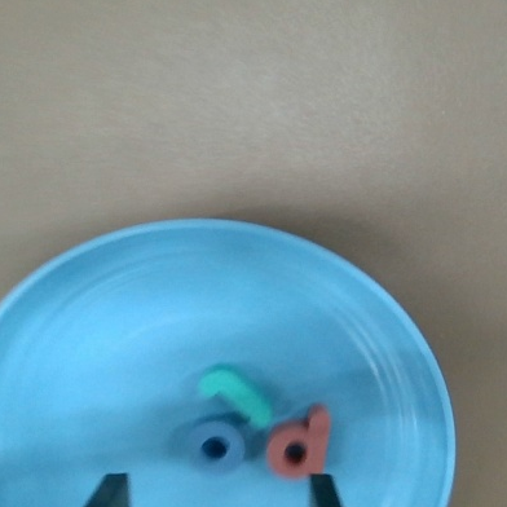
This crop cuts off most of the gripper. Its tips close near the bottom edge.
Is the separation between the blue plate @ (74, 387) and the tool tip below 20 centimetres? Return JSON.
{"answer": true}

